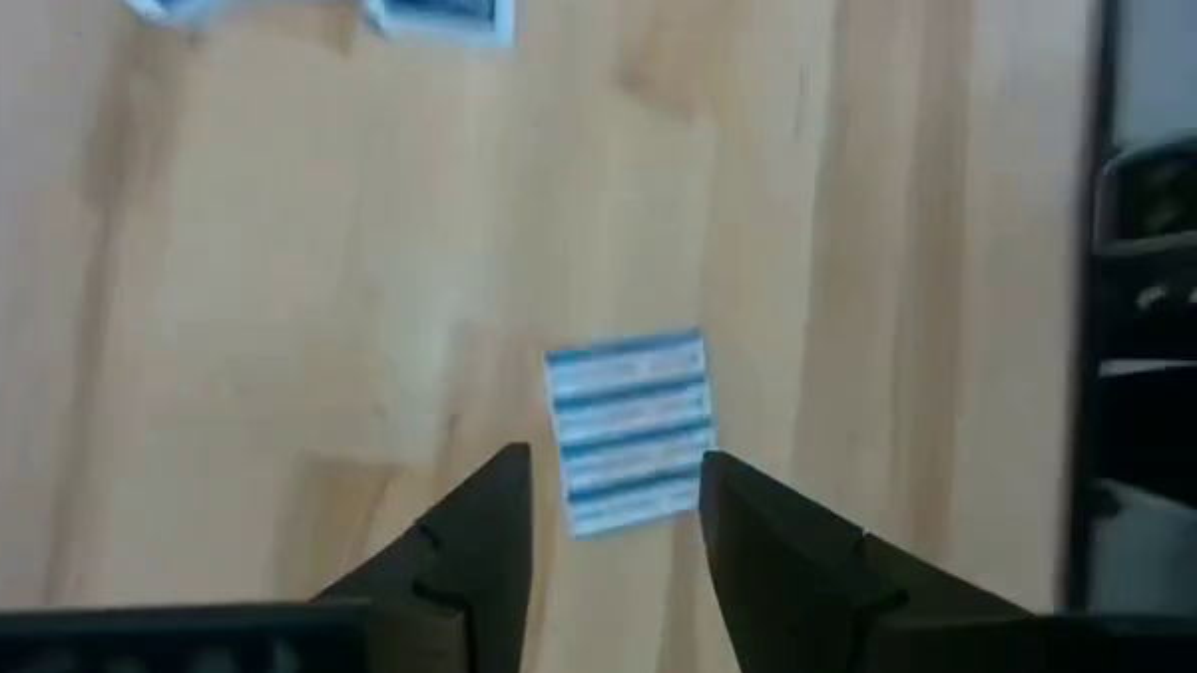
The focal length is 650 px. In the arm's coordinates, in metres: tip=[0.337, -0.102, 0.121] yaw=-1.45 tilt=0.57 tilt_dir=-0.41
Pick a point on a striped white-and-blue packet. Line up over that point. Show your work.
Striped white-and-blue packet: pixel (628, 387)
Going straight down, the gripper lands at: (495, 465)
Error right in the image ≈ 0.047 m
Error up in the image ≈ 0.027 m
Image right, in the arm's axes = (cos(yaw), sin(yaw)) = (cos(-1.45), sin(-1.45)) = (0.121, -0.993)
Image up, in the arm's axes = (-sin(yaw), cos(yaw)) = (0.993, 0.121)
Move = error right × image right + error up × image up = 0.047 × (0.121, -0.993) + 0.027 × (0.993, 0.121) = (0.032, -0.043) m
New position = tip + move = (0.337, -0.102) + (0.032, -0.043) = (0.369, -0.145) m
Length of the move = √(0.032² + (-0.043)²) = 0.054 m
Already lined up (within 0.02 m)? 0.054 ≥ 0.02, so no
